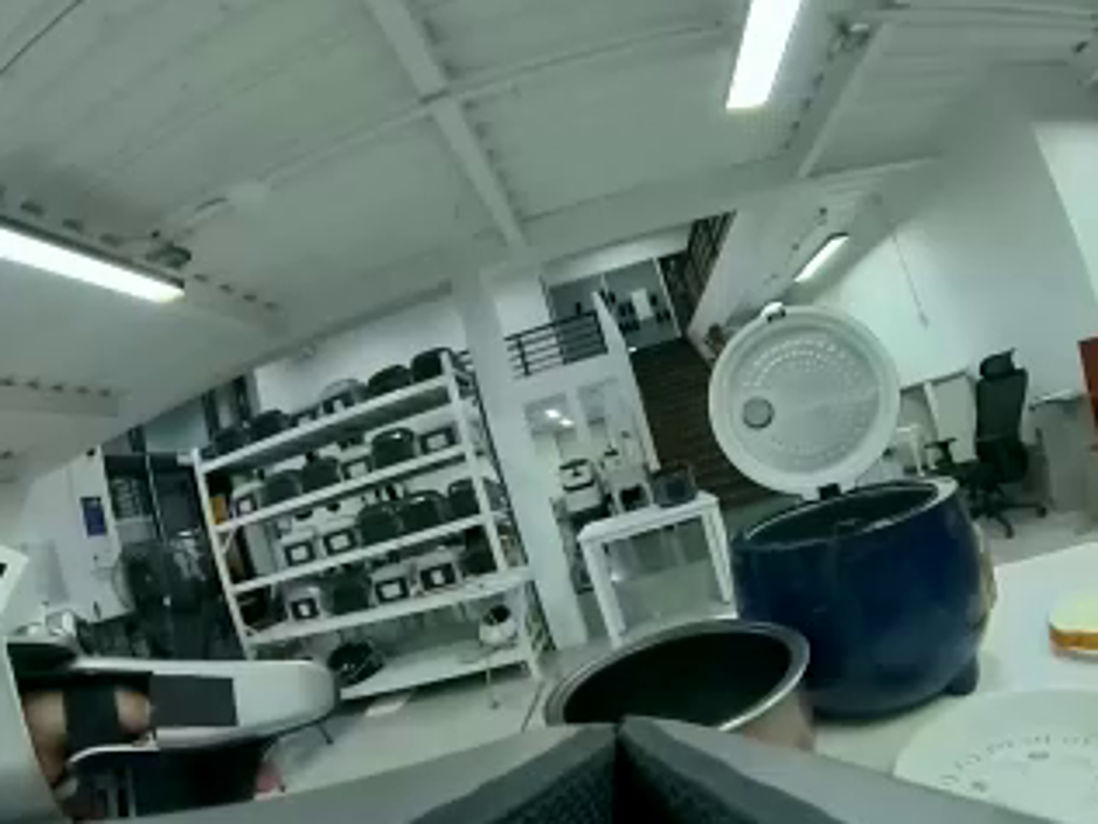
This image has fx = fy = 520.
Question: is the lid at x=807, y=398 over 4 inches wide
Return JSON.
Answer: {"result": true}

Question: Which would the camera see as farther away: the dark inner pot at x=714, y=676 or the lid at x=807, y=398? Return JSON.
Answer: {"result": "lid"}

